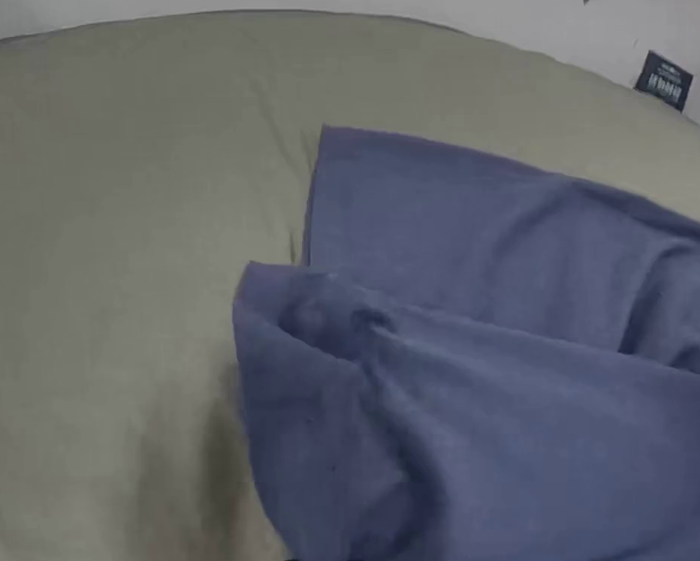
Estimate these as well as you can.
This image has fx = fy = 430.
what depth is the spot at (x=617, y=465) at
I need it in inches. 6.5 in
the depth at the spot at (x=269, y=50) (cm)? 51.2 cm
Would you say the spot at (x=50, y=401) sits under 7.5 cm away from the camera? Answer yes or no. No
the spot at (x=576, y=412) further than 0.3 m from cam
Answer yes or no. No
